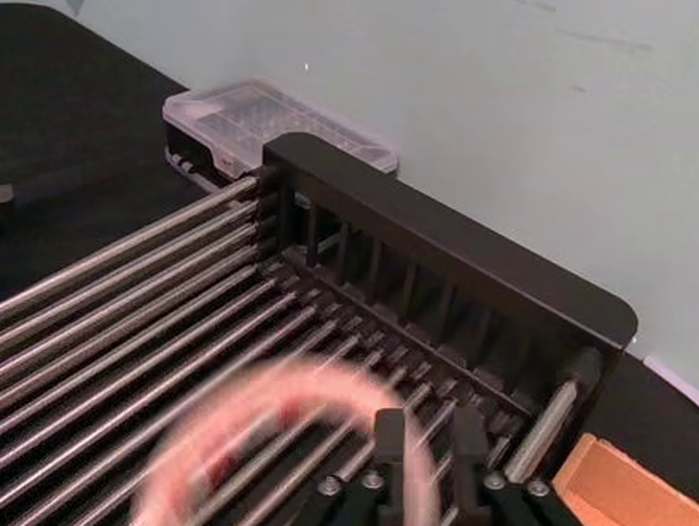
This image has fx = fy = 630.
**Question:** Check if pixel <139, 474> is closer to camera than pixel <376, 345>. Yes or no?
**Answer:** yes

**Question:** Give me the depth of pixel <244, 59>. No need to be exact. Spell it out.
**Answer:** fifty-two centimetres

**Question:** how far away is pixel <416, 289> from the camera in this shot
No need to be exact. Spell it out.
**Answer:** thirty-three centimetres

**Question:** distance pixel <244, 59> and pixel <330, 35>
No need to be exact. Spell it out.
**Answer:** eleven centimetres

